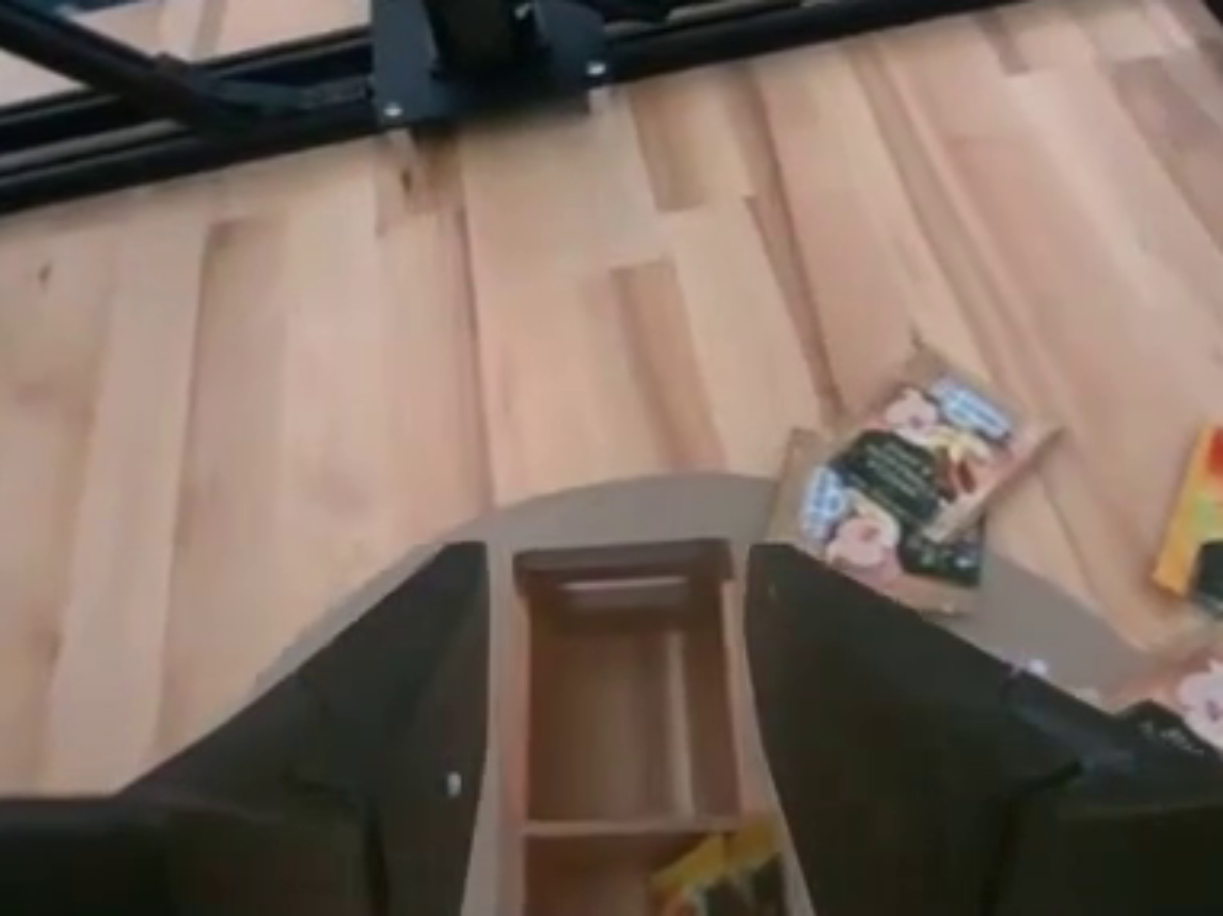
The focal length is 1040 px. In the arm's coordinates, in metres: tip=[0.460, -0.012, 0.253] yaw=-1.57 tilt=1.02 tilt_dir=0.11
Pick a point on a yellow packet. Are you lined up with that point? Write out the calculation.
Yellow packet: at (715, 898)
Spot straight below the gripper: below the picture
Offset right in the picture ≈ 0.004 m
Offset up in the picture ≈ 0.013 m
Picture right, in the arm's axes = (cos(yaw), sin(yaw)) = (cos(-1.57), sin(-1.57)) = (0.001, -1.000)
Picture up, in the arm's axes = (-sin(yaw), cos(yaw)) = (1.000, 0.001)
Move = offset right · picture right + offset up · picture up = 0.004 · (0.001, -1.000) + 0.013 · (1.000, 0.001) = (0.013, -0.004) m
New position = tip + move = (0.460, -0.012) + (0.013, -0.004) = (0.473, -0.016) m
Length of the move = √(0.013² + (-0.004)²) = 0.014 m
Lined up (within 0.02 m)? 0.014 < 0.02, so yes
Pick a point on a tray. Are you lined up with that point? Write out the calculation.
Tray: at (619, 709)
Spot straight below the gripper: below the picture
Offset right in the picture ≈ -0.023 m
Offset up in the picture ≈ 0.083 m
Picture right, in the arm's axes = (cos(yaw), sin(yaw)) = (cos(-1.57), sin(-1.57)) = (0.001, -1.000)
Picture up, in the arm's axes = (-sin(yaw), cos(yaw)) = (1.000, 0.001)
Move = offset right · picture right + offset up · picture up = -0.023 · (0.001, -1.000) + 0.083 · (1.000, 0.001) = (0.083, 0.023) m
New position = tip + move = (0.460, -0.012) + (0.083, 0.023) = (0.543, 0.011) m
Length of the move = √(0.083² + 0.023²) = 0.086 m
Lined up (within 0.02 m)? 0.086 ≥ 0.02, so no
